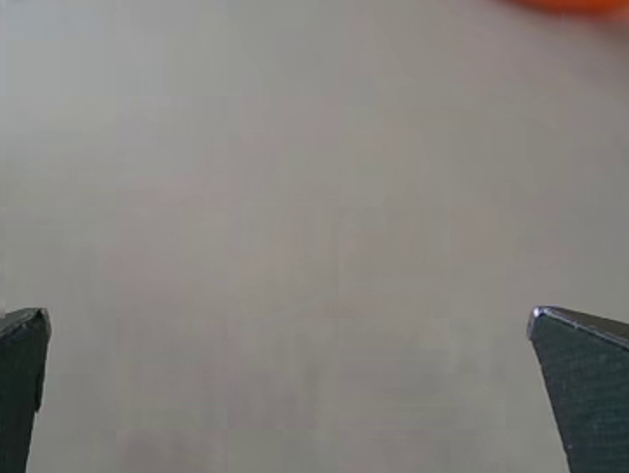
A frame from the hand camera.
### Pick the nearer of the spot at pixel (25, 374) and the spot at pixel (273, 430).
The spot at pixel (25, 374)

### At what distance from the camera does the spot at pixel (331, 301) appear?
15 cm

### Report the depth value at the spot at pixel (219, 470).
12 cm

### How far are the spot at pixel (560, 9) and the spot at pixel (25, 374) from each other?
20 cm

### Is the spot at pixel (23, 366) nearer the camera than the spot at pixel (560, 9) is? Reply YES or NO.
YES

### How far from the camera would you say the spot at pixel (310, 291) is?
15 cm

